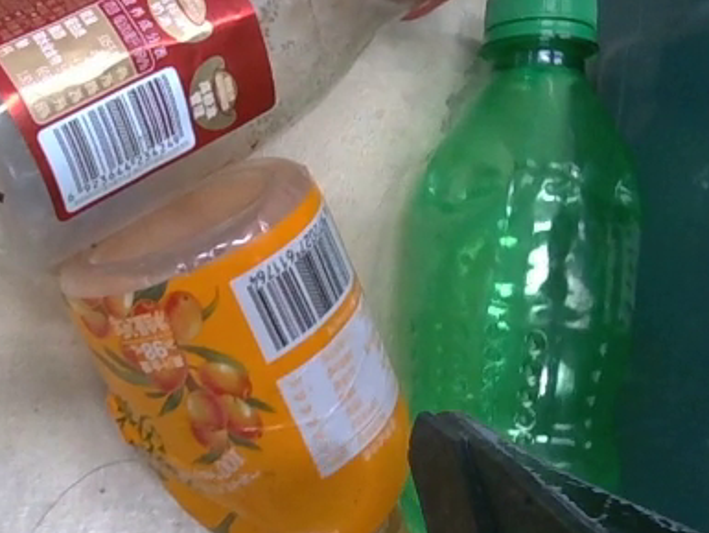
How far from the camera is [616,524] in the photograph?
0.098 m

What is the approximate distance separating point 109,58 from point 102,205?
0.028 meters

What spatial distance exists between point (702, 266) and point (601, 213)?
0.105 ft

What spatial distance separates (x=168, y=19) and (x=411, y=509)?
0.136 metres

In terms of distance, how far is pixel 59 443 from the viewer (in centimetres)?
19.5

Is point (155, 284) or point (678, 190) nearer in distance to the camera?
point (155, 284)

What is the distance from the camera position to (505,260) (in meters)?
0.217

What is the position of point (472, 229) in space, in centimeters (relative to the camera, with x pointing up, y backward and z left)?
(1.0, -22.1, -3.0)

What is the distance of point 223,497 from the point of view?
0.171 metres

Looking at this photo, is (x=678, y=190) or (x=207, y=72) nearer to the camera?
(x=207, y=72)

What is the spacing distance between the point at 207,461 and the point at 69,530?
0.199 ft

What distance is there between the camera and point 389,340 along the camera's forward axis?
9.74 inches

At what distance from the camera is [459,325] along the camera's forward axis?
8.63 inches

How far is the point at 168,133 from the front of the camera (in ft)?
0.512

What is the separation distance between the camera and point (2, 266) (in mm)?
186

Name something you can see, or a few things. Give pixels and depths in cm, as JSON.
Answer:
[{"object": "green bottle", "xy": [527, 275], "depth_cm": 21.6}, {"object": "red-labelled bottle", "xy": [159, 71], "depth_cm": 15.1}, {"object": "orange juice bottle", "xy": [251, 384], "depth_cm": 15.6}]

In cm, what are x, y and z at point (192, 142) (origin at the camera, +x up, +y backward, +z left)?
(2.5, -16.1, 3.4)

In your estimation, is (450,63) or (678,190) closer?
(678,190)
